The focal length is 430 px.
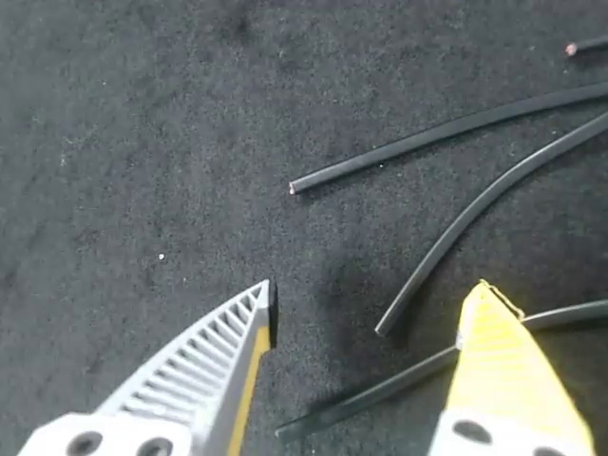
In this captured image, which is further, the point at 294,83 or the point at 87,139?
the point at 87,139

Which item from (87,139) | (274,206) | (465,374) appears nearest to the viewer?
(465,374)

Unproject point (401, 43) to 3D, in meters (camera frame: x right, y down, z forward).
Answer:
(0.037, -0.061, 0.147)

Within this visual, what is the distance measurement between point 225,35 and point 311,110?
48mm

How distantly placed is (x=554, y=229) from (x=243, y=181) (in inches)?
3.92

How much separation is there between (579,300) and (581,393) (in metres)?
0.025

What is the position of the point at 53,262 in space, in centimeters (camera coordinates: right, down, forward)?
(-9.6, 1.6, 17.4)

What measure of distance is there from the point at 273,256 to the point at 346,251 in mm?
25

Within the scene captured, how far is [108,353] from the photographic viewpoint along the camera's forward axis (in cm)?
16.1

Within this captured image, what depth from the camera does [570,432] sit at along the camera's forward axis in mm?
74

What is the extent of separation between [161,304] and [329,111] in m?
0.091

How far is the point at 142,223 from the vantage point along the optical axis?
0.540 feet

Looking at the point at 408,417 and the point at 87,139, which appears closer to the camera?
the point at 408,417

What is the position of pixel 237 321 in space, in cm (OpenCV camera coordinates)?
(-1.4, 2.4, 10.6)

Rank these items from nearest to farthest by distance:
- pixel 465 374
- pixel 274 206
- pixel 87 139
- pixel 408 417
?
pixel 465 374 < pixel 408 417 < pixel 274 206 < pixel 87 139

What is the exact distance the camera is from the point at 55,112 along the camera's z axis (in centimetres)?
18.4

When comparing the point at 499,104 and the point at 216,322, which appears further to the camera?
the point at 499,104

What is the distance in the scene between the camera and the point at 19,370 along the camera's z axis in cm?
17.1

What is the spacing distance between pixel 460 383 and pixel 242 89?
12.2 cm

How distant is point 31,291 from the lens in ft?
0.572

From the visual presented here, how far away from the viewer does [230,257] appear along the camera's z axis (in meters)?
0.153

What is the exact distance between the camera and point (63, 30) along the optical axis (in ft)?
0.622

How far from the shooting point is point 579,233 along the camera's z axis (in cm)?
12.4
